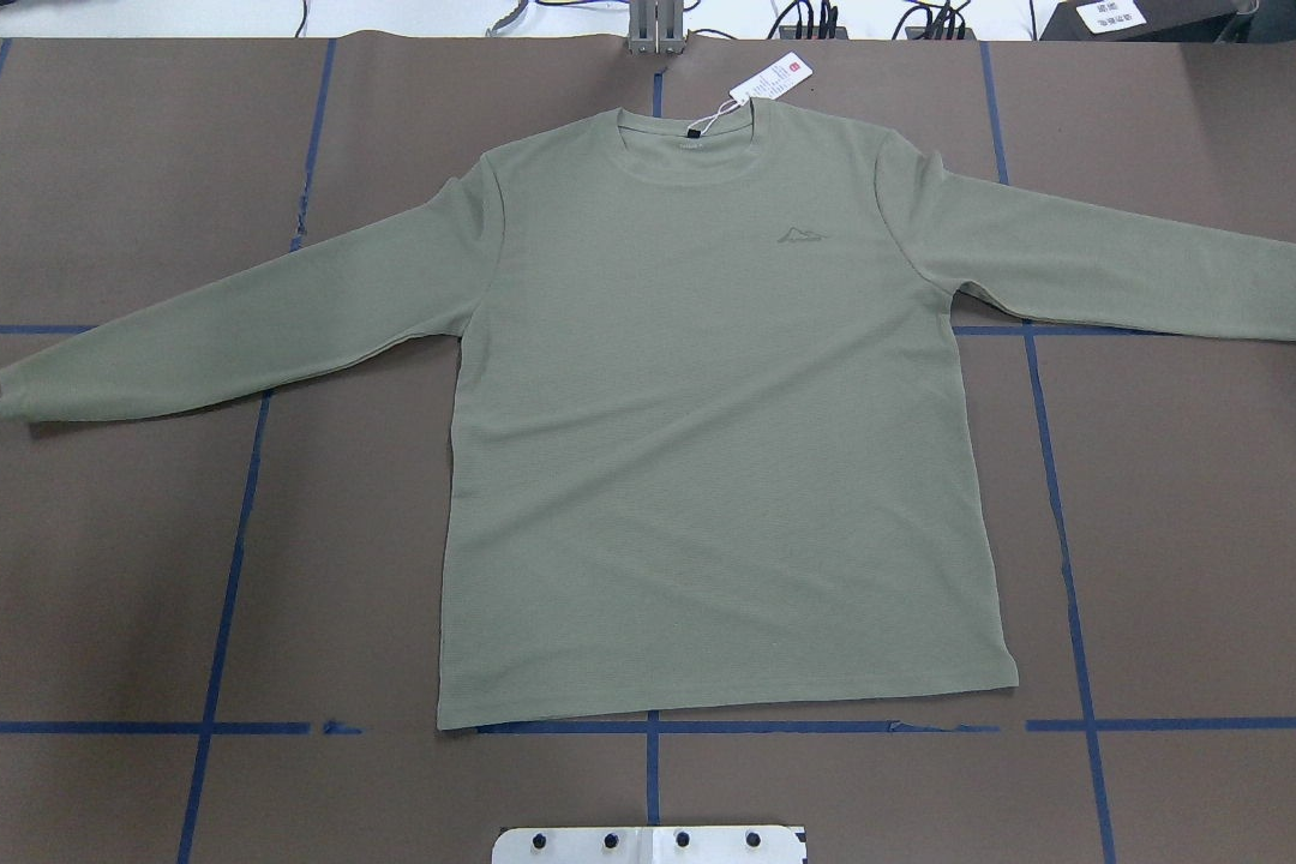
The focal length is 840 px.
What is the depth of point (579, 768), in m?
0.742
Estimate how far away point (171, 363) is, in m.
0.878
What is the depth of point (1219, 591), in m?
0.805
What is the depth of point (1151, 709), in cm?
76.5
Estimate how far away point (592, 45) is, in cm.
103.9
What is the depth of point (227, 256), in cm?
92.8
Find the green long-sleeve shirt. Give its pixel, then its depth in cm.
(712, 453), 85.2 cm
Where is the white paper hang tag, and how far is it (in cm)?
(785, 75), 102.3 cm
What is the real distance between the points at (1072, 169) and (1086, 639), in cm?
54.0
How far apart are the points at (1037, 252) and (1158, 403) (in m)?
0.206
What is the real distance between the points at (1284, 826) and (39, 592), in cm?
115.1
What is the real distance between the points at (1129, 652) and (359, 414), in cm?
78.7
